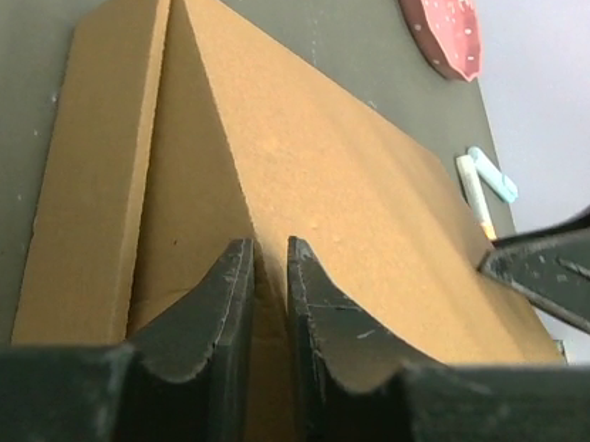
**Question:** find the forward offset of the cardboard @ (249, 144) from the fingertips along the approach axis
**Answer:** 0.039m forward.

